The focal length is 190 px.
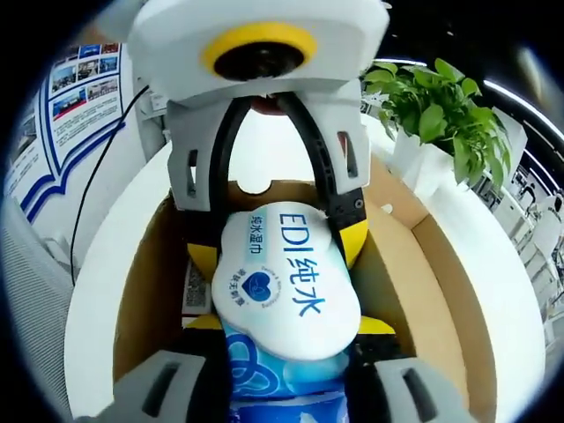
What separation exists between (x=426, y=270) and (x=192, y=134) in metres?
0.231

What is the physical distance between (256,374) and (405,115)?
1.385 feet

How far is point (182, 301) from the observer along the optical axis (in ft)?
0.409

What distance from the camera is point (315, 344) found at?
66mm

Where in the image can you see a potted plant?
(432, 106)

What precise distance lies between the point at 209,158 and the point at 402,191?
7.71 inches

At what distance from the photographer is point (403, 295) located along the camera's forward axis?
0.088 m

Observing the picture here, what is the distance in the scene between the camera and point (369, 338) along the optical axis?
71mm

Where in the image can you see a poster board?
(66, 97)

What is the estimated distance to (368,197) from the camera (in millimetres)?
174

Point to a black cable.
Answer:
[87,190]

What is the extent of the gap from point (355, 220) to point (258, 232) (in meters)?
0.058

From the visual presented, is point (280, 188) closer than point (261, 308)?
No

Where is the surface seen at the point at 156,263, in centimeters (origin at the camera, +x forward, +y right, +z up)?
(10.5, -9.4, -2.5)

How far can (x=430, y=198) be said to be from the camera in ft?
1.162

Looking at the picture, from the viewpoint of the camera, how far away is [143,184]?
28.2cm

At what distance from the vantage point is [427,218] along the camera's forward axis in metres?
0.205

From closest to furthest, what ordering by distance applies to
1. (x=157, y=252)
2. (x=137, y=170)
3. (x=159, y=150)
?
(x=157, y=252)
(x=137, y=170)
(x=159, y=150)

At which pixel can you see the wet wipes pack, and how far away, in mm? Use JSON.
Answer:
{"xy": [282, 282], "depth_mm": 86}

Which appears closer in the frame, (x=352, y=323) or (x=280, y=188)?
(x=352, y=323)

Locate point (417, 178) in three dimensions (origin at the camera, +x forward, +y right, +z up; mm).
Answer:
(325, 277, 108)

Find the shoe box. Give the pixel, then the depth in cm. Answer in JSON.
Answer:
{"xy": [141, 291], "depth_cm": 8.2}
